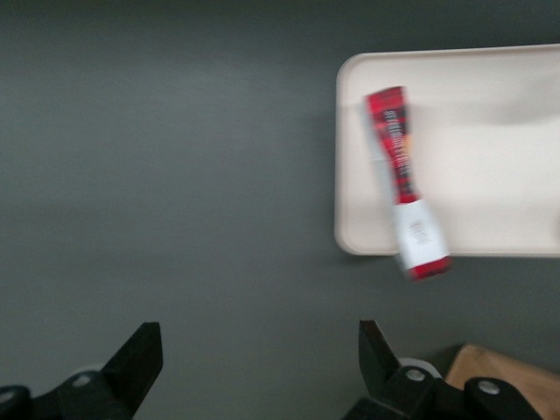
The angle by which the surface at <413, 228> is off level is 4°.
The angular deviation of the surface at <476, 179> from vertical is 90°.
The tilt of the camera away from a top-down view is 13°.
